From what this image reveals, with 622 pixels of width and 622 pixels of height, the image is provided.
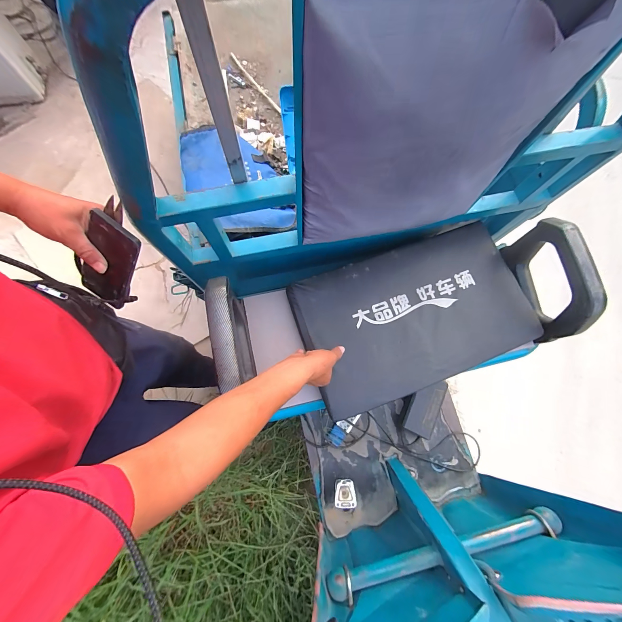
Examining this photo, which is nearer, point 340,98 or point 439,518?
point 340,98

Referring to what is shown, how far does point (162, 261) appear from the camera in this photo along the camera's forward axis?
1524mm

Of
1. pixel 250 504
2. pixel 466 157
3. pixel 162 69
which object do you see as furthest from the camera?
pixel 162 69

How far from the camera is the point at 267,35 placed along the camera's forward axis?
4.650 ft

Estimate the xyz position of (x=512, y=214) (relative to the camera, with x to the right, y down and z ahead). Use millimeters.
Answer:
(567, -270, 747)

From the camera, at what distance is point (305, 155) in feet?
1.239

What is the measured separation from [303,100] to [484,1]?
19.2 centimetres

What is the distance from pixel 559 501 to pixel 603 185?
191.0 centimetres

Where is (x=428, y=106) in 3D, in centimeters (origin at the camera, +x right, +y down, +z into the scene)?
(14.3, -24.8, 32.2)

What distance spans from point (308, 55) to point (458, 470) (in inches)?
49.86

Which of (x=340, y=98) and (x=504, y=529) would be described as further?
(x=504, y=529)

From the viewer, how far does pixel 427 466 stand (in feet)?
3.296

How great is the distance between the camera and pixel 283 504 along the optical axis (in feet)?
3.068

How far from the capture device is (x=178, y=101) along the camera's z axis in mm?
1243

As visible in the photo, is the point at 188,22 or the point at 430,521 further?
the point at 430,521

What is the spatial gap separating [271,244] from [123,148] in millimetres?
325

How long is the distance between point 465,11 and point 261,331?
0.621 m

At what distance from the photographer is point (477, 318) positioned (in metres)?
0.690

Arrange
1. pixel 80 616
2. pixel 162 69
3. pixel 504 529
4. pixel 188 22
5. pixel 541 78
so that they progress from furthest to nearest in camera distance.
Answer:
pixel 162 69, pixel 80 616, pixel 504 529, pixel 541 78, pixel 188 22

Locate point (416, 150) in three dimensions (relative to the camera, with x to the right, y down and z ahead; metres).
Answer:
(0.154, -0.236, 0.389)

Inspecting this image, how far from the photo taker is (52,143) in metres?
1.772

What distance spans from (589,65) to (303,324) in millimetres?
603

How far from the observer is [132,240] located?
385mm
